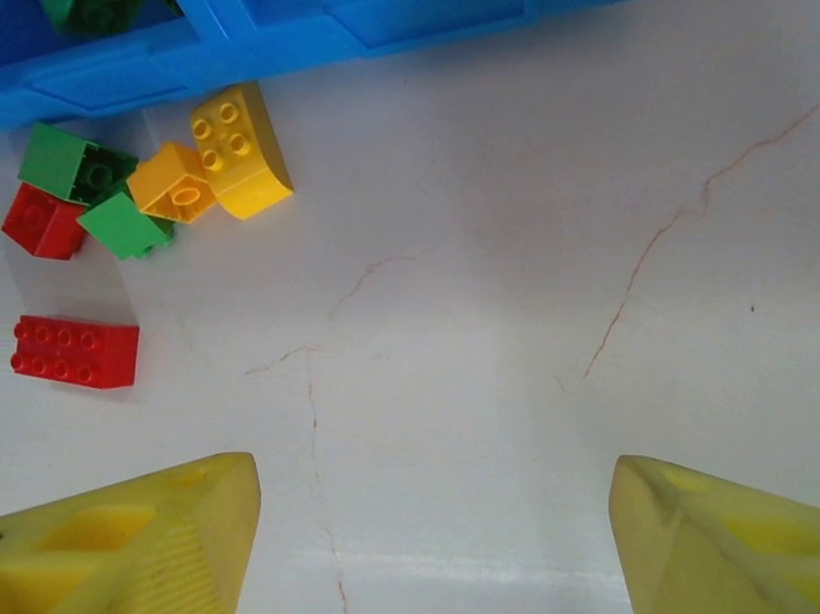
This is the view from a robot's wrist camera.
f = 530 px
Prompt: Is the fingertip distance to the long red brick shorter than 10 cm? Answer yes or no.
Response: no

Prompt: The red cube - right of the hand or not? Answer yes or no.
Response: no

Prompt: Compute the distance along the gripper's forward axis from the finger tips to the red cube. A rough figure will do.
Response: 19 cm

